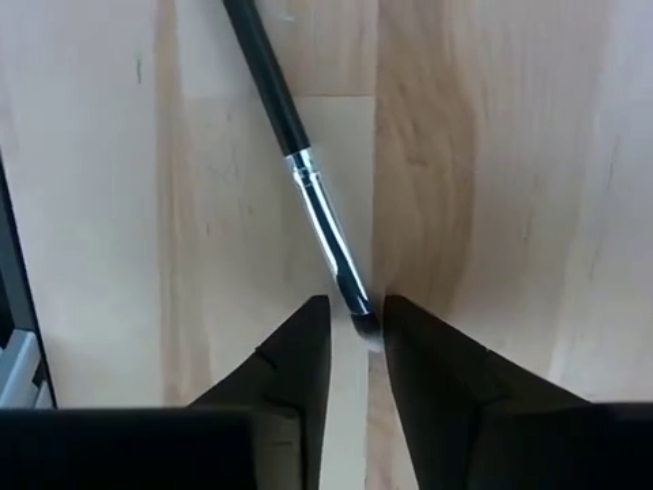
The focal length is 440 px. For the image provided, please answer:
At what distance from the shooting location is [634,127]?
0.276 ft

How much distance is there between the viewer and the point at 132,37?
0.300 ft

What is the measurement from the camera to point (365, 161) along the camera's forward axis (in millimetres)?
93

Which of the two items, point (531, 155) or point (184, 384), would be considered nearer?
point (531, 155)

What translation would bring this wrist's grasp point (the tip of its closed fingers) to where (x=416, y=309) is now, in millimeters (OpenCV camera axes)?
(9, -4, -16)

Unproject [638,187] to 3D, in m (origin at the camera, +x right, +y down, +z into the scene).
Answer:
(0.062, -0.012, 0.087)

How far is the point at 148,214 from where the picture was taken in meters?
0.107

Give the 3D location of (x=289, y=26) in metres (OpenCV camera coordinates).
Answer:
(-0.007, -0.044, 0.087)

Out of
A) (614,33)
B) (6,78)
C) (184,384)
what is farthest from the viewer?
(184,384)

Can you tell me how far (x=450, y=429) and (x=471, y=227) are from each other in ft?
0.142

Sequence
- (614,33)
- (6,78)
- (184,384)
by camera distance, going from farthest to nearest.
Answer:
(184,384) > (6,78) > (614,33)

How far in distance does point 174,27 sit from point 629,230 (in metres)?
0.102

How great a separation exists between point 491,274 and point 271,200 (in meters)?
0.052

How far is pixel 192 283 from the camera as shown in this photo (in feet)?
0.368

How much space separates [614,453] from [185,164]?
9.2cm

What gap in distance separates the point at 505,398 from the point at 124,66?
0.097 metres

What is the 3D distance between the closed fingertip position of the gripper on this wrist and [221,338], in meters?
0.039

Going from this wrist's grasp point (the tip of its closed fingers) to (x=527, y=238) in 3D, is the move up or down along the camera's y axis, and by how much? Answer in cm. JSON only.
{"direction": "up", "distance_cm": 1.9}

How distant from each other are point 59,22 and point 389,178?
3.08 inches

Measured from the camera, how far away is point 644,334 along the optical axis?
0.098m

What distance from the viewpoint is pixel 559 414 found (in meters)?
0.042

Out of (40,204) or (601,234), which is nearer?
(601,234)

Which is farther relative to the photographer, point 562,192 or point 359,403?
point 359,403

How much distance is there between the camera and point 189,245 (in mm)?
108

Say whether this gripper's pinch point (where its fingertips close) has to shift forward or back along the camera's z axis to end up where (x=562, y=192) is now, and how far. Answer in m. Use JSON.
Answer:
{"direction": "back", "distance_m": 0.020}

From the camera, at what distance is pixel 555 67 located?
8.3 centimetres

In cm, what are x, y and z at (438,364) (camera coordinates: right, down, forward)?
(1.8, 1.9, 7.1)
